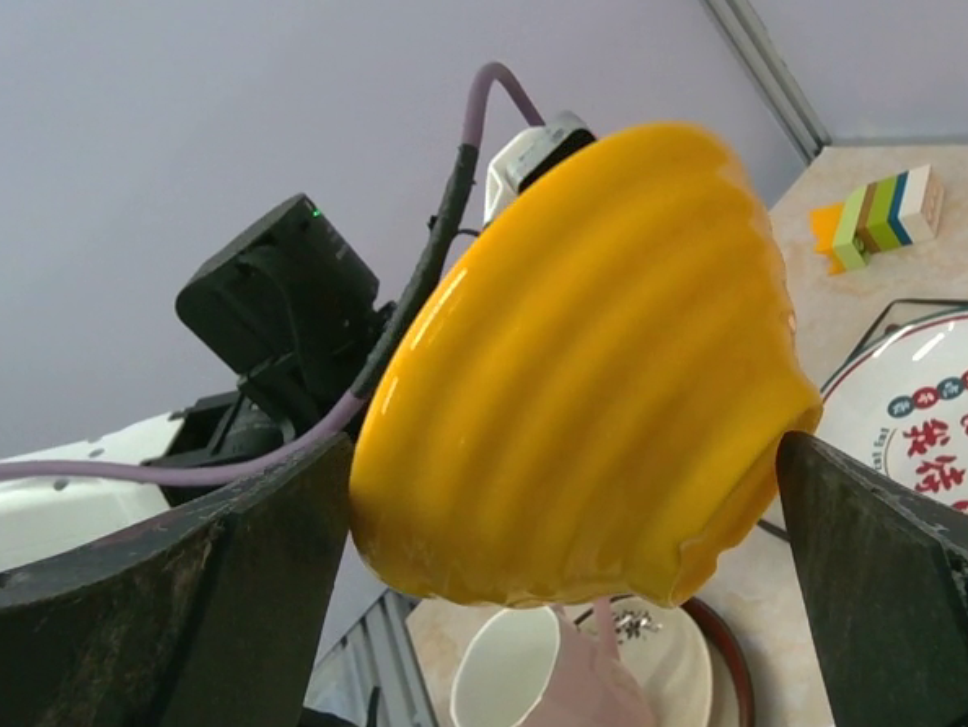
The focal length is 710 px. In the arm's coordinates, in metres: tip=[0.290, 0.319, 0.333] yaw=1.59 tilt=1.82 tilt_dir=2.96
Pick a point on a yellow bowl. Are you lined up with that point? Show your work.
Yellow bowl: at (592, 395)
Spot straight below the gripper: below the image
Error right in the image ≈ 0.018 m
Error up in the image ≈ -0.014 m (as if seen from straight overhead; perspective puts the point's pixel above the landing spot)
Image right, in the arm's axes = (cos(yaw), sin(yaw)) = (cos(1.59), sin(1.59)) = (-0.019, 1.000)
Image up, in the arm's axes = (-sin(yaw), cos(yaw)) = (-1.000, -0.019)
Move = error right × image right + error up × image up = 0.018 × (-0.019, 1.000) + (-0.014) × (-1.000, -0.019) = (0.014, 0.018) m
New position = tip + move = (0.290, 0.319) + (0.014, 0.018) = (0.304, 0.337) m
Distance to move = √(0.014² + 0.018²) = 0.023 m
Lined up (within 0.02 m)? 0.023 ≥ 0.02, so no
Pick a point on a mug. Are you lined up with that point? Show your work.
Mug: at (558, 700)
Spot straight below the gripper: below the image
Error right in the image ≈ -0.160 m
Error up in the image ≈ 0.103 m
Image right, in the arm's axes = (cos(yaw), sin(yaw)) = (cos(1.59), sin(1.59)) = (-0.019, 1.000)
Image up, in the arm's axes = (-sin(yaw), cos(yaw)) = (-1.000, -0.019)
Move = error right × image right + error up × image up = -0.160 × (-0.019, 1.000) + 0.103 × (-1.000, -0.019) = (-0.100, -0.162) m
New position = tip + move = (0.290, 0.319) + (-0.100, -0.162) = (0.190, 0.157) m
Distance to move = √((-0.100)² + (-0.162)²) = 0.190 m
Lined up (within 0.02 m)? 0.190 ≥ 0.02, so no
